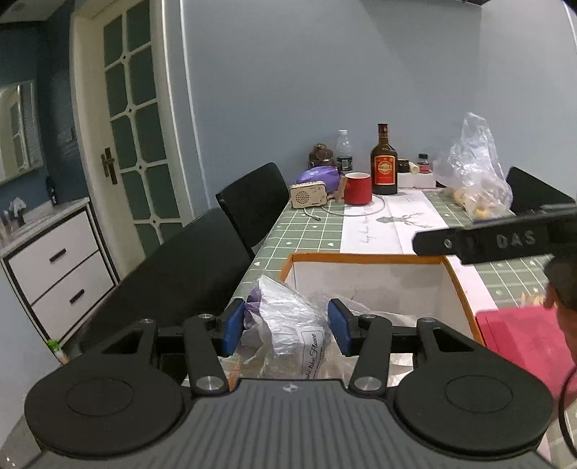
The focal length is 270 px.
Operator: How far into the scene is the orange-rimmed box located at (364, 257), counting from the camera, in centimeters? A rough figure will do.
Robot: It's roughly 34 centimeters from the lens.
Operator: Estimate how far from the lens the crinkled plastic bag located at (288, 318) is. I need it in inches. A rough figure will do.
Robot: The depth is 5 inches.
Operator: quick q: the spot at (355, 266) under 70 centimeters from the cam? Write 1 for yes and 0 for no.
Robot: 1
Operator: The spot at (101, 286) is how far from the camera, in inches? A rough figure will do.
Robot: It's roughly 60 inches from the lens.
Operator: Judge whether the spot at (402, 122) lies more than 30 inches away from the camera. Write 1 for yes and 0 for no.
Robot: 1
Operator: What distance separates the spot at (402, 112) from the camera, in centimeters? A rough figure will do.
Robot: Approximately 92 centimeters.
